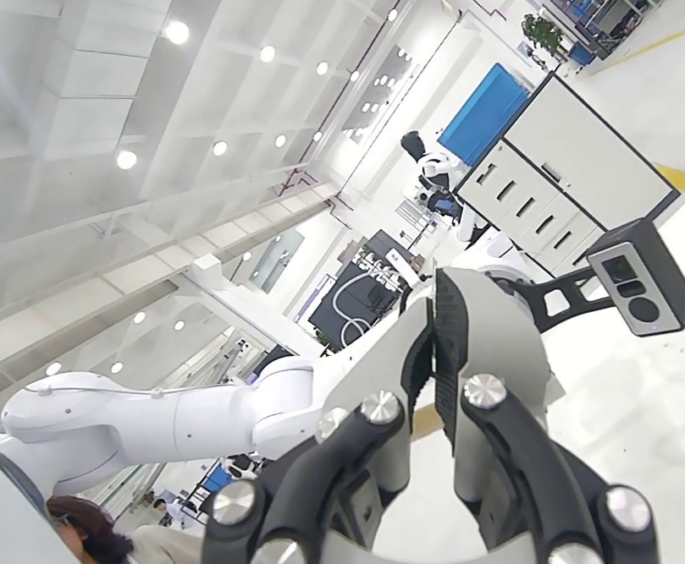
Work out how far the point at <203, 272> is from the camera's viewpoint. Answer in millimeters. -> 5080mm
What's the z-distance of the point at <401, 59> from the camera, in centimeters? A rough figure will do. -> 585cm
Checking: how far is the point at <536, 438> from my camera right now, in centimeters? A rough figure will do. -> 7cm
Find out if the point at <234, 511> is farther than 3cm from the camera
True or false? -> True
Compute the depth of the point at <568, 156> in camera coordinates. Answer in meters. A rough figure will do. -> 1.75m
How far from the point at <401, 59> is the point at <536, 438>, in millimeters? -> 6680mm
